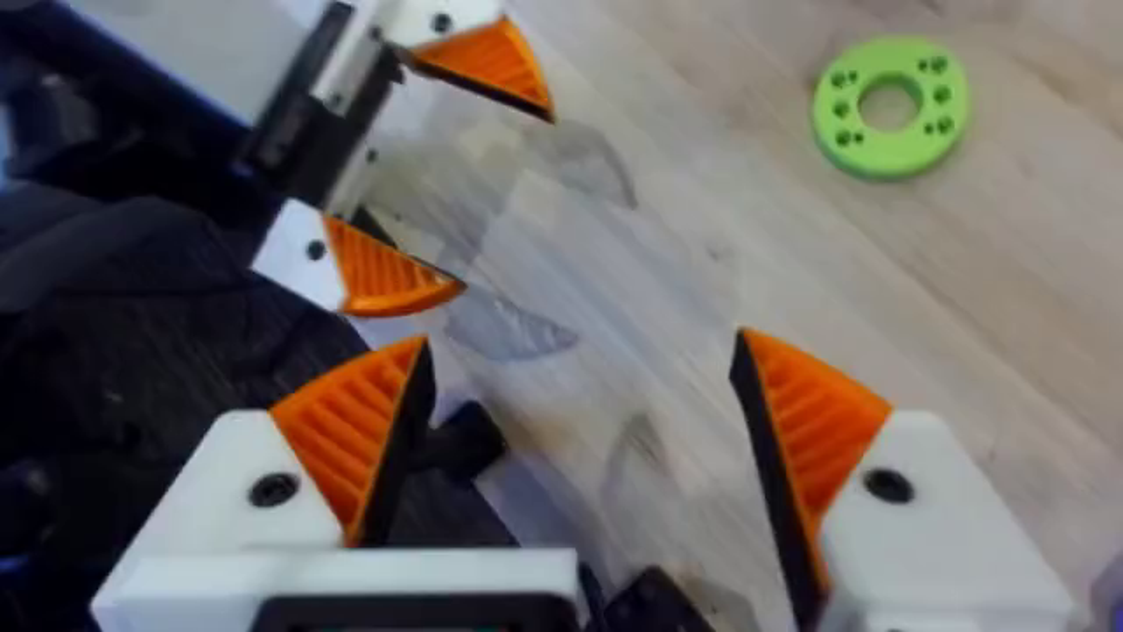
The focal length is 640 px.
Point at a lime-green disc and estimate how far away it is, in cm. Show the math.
Location: (879, 155)
Endpoints: (891, 37), (891, 178)
Size in pixels = 178 - 37 = 141 px
Real size ≈ 9.1 cm
Depth = focal length · real size / size in pixels = 640 · 9.1 / 141 = 41.3 cm
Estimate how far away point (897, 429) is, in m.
0.12
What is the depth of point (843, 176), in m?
0.42
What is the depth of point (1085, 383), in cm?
37.2
